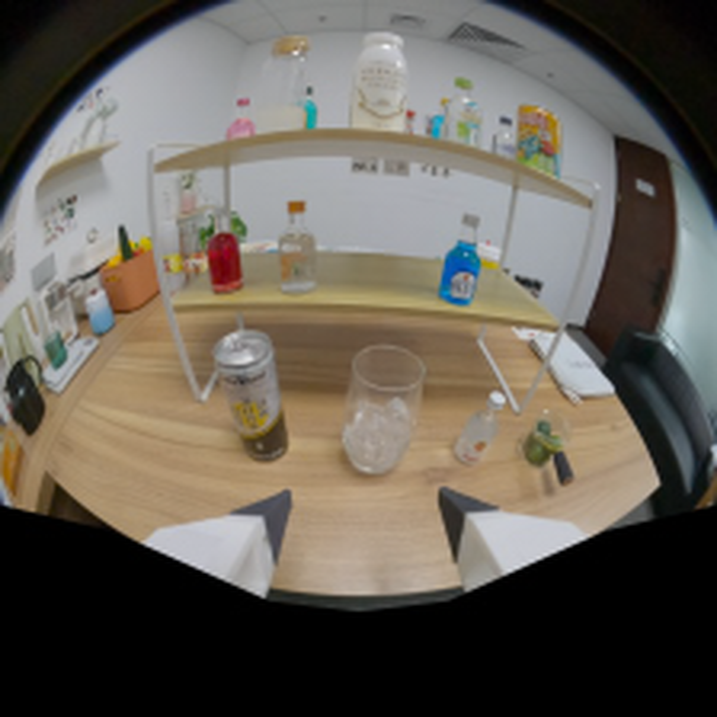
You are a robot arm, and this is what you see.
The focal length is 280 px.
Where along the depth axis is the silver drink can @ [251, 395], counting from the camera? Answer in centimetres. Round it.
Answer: Maybe 23 centimetres.
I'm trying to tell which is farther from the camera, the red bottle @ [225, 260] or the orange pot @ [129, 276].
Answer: The orange pot, I'd say.
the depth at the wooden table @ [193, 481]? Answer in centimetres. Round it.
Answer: It's 26 centimetres away.
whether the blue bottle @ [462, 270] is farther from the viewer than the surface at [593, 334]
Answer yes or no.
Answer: No.
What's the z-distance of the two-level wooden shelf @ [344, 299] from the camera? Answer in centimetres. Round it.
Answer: That's 28 centimetres.
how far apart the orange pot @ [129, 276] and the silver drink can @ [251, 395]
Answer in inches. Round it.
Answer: approx 25 inches
